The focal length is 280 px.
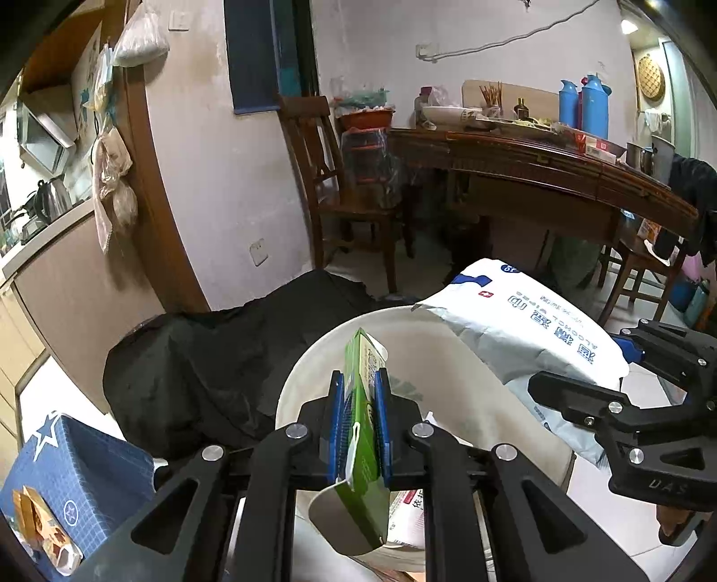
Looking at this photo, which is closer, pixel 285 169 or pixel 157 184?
pixel 157 184

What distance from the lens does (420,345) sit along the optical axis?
0.981ft

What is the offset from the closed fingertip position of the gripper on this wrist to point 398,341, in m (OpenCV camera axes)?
(0.044, 0.005, 0.165)

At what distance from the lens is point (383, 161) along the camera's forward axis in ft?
4.261

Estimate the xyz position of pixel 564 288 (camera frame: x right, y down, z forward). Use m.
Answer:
(0.952, -0.076, 1.006)

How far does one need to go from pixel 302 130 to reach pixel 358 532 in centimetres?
132.8

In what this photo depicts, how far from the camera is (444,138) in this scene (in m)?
0.407

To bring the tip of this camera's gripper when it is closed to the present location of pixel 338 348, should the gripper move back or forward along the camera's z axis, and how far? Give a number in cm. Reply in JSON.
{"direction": "forward", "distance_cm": 13.3}

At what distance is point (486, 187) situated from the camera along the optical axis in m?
0.529

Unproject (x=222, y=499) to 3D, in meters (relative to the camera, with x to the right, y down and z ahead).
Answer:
(-0.036, 0.053, 0.053)

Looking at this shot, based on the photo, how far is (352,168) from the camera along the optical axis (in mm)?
1353

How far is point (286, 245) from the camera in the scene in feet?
3.886

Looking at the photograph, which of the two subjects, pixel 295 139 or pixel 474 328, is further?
pixel 295 139

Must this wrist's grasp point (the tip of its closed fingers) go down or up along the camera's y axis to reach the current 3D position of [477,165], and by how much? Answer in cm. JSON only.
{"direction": "up", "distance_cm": 28.3}

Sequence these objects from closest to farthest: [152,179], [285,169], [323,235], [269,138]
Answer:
[152,179] < [269,138] < [285,169] < [323,235]

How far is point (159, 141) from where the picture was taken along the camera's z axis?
1.682 ft

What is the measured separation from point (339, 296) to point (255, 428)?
0.558 m

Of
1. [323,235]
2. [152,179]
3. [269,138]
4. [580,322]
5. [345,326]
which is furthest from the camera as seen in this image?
[323,235]

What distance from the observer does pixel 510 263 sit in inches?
35.35

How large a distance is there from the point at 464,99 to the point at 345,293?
1.241 m

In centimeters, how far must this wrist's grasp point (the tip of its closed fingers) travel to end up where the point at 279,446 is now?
6.5

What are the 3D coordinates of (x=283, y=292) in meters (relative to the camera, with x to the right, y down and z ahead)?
(-0.285, -0.046, 1.023)

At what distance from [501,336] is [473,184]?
1.817 ft

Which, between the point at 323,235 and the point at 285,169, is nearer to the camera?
the point at 285,169

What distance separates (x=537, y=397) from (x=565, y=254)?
1.192 meters

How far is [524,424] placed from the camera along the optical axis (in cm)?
21.8

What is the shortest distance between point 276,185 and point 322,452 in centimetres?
115.5
